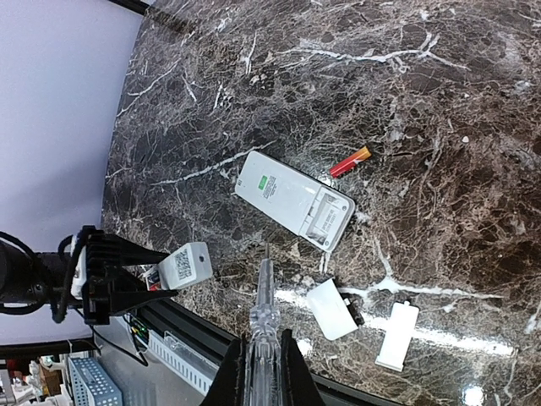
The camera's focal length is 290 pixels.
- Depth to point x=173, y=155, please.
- approximately 45.8 cm
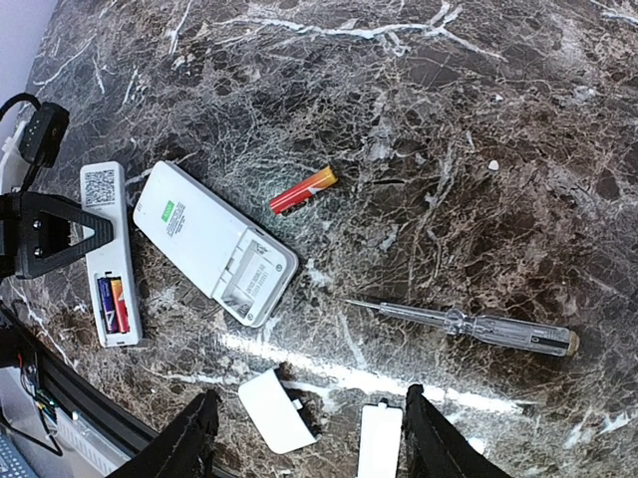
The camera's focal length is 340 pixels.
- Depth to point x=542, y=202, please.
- approximately 14.9 cm
